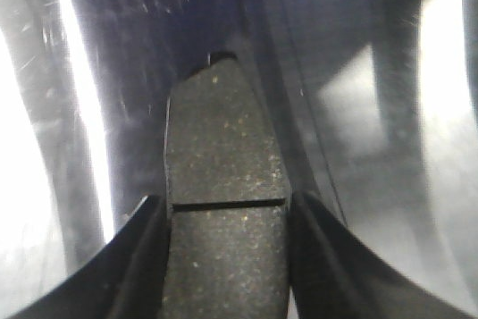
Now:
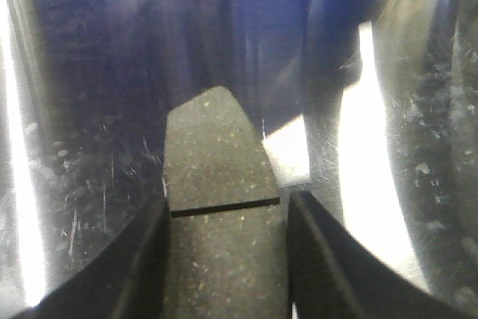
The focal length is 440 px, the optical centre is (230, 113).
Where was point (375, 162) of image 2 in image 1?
[465, 117]
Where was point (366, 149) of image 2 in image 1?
[453, 98]
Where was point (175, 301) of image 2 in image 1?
moved
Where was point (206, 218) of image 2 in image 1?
moved
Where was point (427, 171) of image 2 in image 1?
out of view
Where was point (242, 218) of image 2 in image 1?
moved
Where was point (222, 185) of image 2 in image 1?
moved
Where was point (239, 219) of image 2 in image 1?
moved
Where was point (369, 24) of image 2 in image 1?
out of view
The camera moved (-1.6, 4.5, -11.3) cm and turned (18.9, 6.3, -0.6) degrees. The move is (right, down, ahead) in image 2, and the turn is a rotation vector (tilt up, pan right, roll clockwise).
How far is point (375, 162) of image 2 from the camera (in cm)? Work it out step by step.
Match in image 1: (465, 117)
Lens distortion: small
Without the rotation = (465, 117) rotated by (-18.9, -6.3, 0.6) degrees = (417, 266)
Parallax in y = 266 − 162 = 104 px
Pixels from centre = 266 − 113 = 153 px
Depth = (focal length × move down − pixels from centre × move ahead) ÷ parallax = (440 × 4.5 − 153 × (-11.3)) ÷ 104 = (1980 − (-1728.9)) ÷ 104 = 3708.9 ÷ 104 = 35.7 cm
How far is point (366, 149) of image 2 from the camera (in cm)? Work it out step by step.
Match in image 1: (453, 98)
Lens distortion: small
Without the rotation = (453, 98) rotated by (-18.9, -6.3, 0.6) degrees = (403, 246)
Parallax in y = 246 − 149 = 97 px
Pixels from centre = 246 − 113 = 133 px
Depth = (focal length × move down − pixels from centre × move ahead) ÷ parallax = (440 × 4.5 − 133 × (-11.3)) ÷ 97 = (1980 − (-1502.9)) ÷ 97 = 3482.9 ÷ 97 = 35.9 cm
